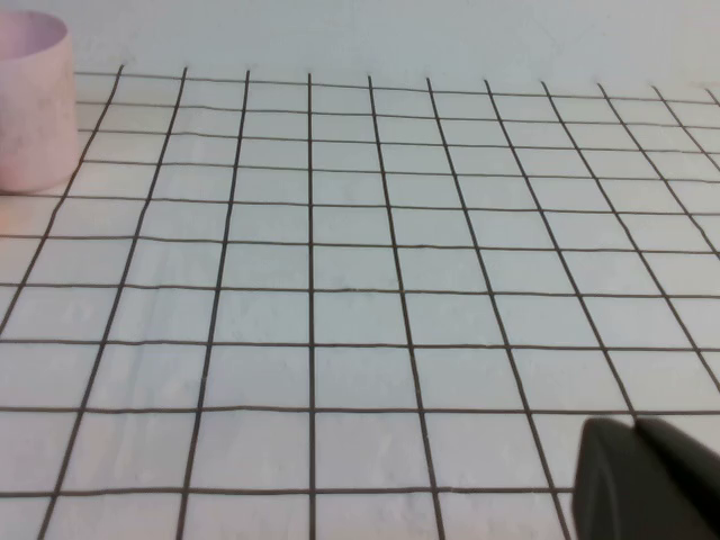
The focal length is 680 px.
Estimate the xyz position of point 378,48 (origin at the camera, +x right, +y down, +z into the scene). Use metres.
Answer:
(0.023, -0.195, 0.581)

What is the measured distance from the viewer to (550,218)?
46.9 centimetres

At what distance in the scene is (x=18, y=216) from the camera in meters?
0.42

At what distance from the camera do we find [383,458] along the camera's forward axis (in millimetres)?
318

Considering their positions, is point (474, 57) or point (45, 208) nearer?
point (45, 208)

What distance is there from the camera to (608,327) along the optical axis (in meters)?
0.40

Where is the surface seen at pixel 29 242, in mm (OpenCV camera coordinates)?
(-188, -21, 401)

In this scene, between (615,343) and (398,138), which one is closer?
(615,343)

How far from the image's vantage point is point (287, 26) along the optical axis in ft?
1.83

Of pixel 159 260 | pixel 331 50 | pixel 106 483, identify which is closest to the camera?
pixel 106 483

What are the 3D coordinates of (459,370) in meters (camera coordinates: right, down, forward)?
(0.058, 0.049, 0.361)

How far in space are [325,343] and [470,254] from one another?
0.401 ft

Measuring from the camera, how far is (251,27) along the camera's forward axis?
1.823 feet

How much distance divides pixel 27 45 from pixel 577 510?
1.439 feet

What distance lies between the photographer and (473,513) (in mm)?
302

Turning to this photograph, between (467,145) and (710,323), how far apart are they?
8.48 inches

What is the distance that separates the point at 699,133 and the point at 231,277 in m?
0.42

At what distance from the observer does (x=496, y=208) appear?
18.55 inches

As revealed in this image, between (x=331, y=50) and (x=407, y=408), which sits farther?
(x=331, y=50)

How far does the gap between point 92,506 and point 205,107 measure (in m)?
0.33

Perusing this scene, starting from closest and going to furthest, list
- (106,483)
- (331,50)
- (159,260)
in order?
1. (106,483)
2. (159,260)
3. (331,50)

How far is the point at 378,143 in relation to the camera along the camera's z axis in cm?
51.7

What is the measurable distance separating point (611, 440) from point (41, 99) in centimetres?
39.8
